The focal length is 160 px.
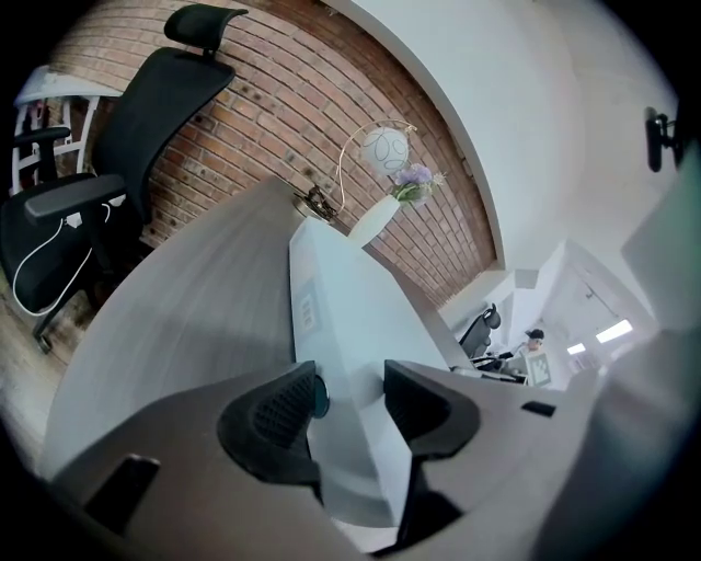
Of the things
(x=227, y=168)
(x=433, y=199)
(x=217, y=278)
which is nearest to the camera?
(x=217, y=278)

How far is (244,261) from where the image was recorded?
0.598ft

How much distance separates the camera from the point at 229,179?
534mm

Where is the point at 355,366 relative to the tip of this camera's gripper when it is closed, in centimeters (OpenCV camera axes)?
(-0.5, 0.4, -0.8)

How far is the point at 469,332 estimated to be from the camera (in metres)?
1.211

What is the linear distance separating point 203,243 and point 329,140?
659mm

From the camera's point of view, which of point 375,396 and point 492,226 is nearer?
point 375,396

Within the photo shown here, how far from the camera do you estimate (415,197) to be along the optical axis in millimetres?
464

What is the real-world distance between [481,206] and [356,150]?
88.3 cm

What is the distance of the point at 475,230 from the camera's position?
993 millimetres

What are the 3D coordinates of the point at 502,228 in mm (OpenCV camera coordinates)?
(990, -339, 837)

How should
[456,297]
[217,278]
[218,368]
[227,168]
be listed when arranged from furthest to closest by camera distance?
[456,297]
[227,168]
[217,278]
[218,368]

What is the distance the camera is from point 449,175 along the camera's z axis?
72.3 centimetres

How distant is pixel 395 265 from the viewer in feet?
3.419

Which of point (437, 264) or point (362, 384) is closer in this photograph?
point (362, 384)

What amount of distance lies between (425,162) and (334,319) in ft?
2.931

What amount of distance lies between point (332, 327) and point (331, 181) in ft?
2.333

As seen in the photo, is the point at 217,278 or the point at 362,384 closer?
the point at 362,384

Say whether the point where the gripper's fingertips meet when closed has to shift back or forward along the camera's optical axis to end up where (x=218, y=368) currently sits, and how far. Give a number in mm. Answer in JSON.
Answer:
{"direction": "back", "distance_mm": 20}

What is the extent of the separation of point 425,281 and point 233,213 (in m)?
1.249

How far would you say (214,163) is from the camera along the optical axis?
47.8 cm

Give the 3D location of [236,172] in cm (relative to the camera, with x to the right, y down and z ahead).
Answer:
(-47.2, -44.2, 52.8)

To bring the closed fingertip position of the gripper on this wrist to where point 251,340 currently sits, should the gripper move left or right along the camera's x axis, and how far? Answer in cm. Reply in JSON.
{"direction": "left", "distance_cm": 9.4}

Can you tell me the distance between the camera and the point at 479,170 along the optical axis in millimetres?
613

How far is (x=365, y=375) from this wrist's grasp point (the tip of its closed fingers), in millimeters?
13

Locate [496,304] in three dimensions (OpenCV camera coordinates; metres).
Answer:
(1.480, 0.245, 1.357)

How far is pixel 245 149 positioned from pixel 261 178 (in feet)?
0.440
